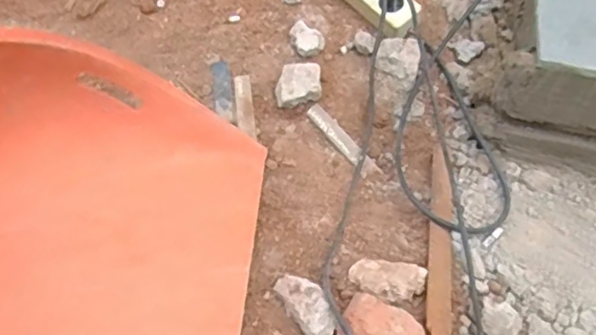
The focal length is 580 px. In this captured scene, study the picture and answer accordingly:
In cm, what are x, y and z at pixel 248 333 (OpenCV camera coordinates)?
(-5.7, 18.9, 65.7)

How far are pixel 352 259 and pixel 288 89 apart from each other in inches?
10.13

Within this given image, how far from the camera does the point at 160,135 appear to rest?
0.72 meters

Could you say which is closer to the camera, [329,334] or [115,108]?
[329,334]

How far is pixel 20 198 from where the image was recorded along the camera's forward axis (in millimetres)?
672

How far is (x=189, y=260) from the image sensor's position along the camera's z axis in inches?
26.76

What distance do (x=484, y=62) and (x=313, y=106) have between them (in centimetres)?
26.2

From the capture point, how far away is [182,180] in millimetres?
716

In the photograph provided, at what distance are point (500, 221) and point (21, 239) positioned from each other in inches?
23.10

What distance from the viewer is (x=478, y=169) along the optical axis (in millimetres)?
815

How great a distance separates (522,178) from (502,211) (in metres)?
0.07

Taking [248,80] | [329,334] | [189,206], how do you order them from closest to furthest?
[329,334]
[189,206]
[248,80]

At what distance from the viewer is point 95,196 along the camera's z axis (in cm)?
69.4

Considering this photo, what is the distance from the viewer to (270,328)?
0.66 meters

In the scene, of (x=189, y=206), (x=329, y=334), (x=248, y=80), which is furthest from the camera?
(x=248, y=80)

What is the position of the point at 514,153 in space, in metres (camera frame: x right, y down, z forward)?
(0.299, -0.018, 0.813)

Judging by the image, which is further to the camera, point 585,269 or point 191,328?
point 585,269

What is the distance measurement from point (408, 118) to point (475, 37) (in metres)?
0.18

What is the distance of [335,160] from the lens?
2.669 feet

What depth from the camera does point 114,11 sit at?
0.91 meters

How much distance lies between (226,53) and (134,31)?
14.8 cm

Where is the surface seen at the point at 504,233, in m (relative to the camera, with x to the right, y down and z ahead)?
(0.263, 0.085, 0.745)

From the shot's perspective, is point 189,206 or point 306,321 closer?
point 306,321
